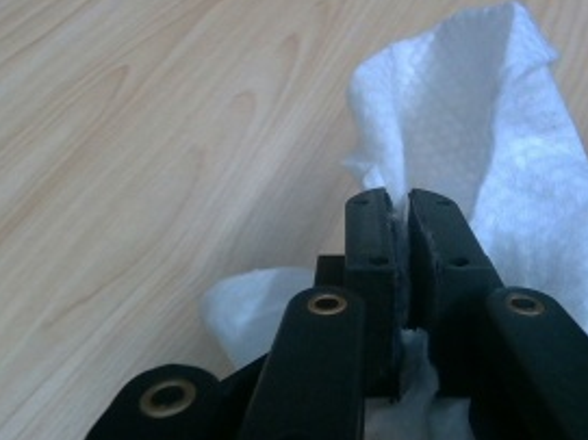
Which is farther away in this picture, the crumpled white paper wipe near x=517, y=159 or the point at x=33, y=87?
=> the point at x=33, y=87
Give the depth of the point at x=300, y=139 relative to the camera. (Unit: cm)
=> 23.6 centimeters
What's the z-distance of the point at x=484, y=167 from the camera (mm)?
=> 107 millimeters
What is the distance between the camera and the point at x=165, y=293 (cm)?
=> 20.1 centimeters
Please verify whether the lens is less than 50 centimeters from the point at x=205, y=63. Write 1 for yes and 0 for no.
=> 1
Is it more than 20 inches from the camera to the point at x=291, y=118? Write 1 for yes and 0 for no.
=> 0
